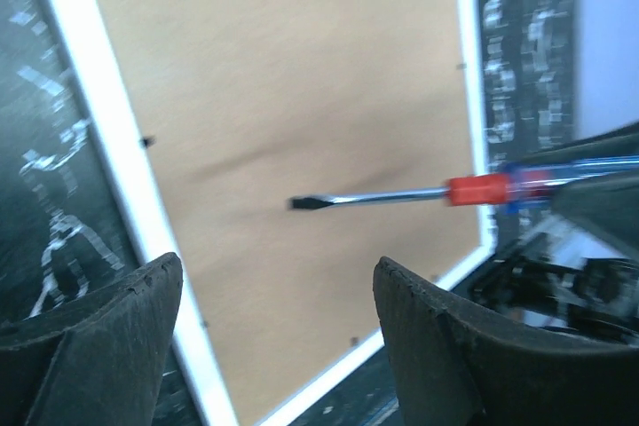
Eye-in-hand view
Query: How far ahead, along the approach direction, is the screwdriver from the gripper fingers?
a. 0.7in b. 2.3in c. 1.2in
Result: c
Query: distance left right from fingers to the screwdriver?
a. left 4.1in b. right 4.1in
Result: b
